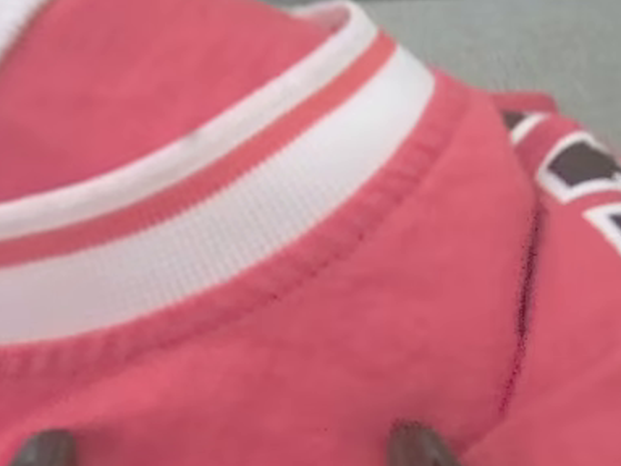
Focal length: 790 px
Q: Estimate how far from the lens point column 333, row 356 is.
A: 98 millimetres
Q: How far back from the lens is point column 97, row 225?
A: 94 millimetres
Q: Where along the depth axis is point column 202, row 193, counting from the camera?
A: 95 millimetres
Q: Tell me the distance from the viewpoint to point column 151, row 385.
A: 97 millimetres
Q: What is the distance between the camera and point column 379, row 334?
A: 99 millimetres
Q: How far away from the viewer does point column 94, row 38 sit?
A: 102 millimetres
